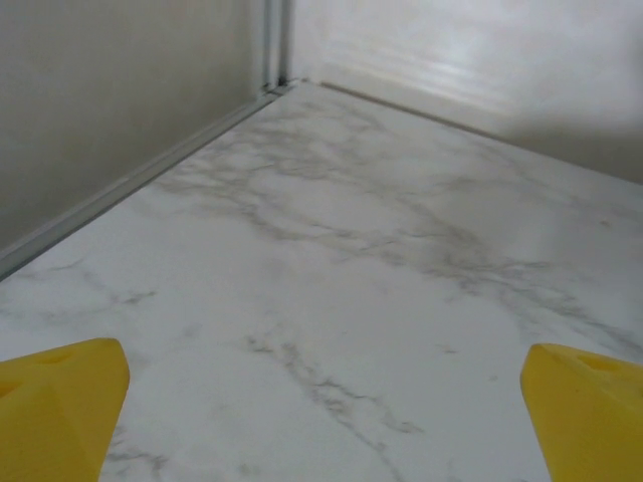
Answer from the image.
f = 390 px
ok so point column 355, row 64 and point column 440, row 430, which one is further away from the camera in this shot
point column 355, row 64
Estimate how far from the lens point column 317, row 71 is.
approx. 501 mm
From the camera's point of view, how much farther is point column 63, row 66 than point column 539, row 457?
approx. 101 mm
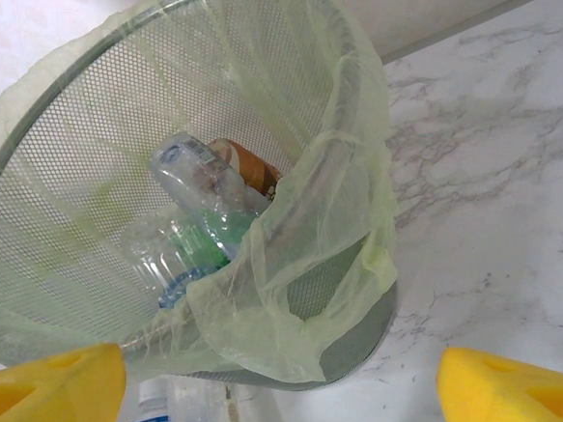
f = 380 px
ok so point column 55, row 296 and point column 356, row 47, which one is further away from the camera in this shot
point column 55, row 296
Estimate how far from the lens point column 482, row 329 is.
approx. 344 mm
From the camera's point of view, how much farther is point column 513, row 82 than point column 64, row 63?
approx. 169 mm
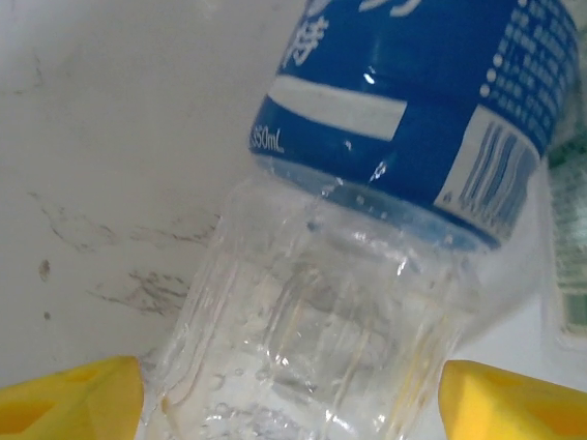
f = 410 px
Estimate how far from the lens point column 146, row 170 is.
approx. 140 mm
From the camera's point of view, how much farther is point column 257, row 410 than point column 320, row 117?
approx. 55 mm
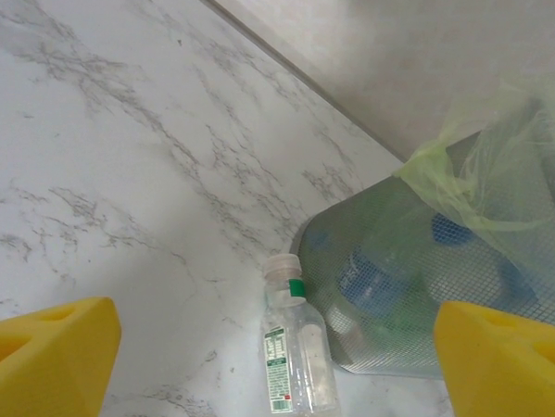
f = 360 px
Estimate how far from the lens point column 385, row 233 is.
approx. 333 mm
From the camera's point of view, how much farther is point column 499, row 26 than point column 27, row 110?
approx. 199 mm
